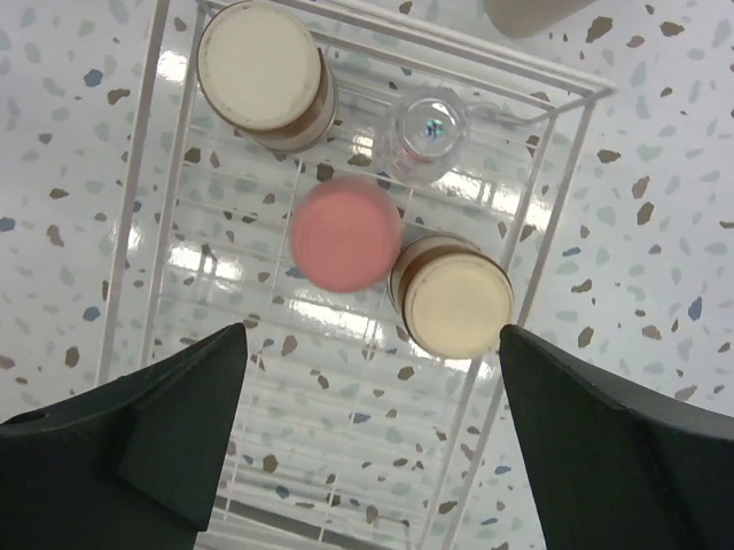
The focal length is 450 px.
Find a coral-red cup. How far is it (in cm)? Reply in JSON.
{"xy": [345, 224], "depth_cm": 23.1}
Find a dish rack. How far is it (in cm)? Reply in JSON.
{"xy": [350, 453], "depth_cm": 42.5}
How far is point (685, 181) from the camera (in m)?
0.38
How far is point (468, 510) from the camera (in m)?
0.44
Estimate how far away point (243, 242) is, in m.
0.38
